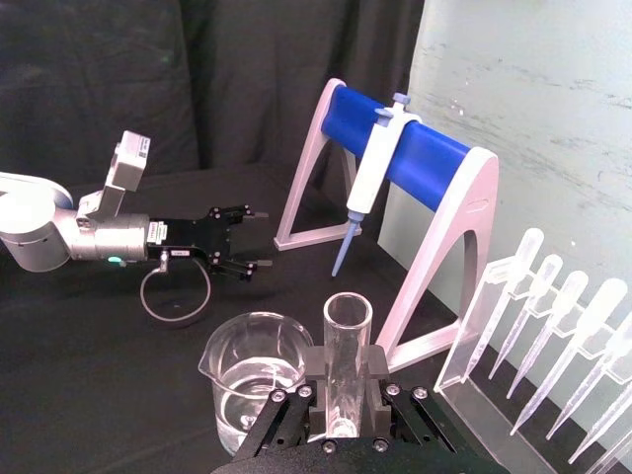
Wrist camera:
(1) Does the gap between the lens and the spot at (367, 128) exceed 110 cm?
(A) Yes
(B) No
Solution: B
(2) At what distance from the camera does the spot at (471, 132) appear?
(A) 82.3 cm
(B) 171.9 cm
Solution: A
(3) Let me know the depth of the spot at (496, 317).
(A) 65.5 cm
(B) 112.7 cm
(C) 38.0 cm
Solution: C
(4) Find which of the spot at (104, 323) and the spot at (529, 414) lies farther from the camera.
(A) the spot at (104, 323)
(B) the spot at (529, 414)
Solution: A
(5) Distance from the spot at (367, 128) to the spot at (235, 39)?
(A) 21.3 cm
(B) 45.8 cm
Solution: B
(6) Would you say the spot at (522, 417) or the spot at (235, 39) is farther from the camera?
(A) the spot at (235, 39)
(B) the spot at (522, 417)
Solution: A
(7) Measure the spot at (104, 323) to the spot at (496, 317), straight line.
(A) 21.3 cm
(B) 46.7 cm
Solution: B
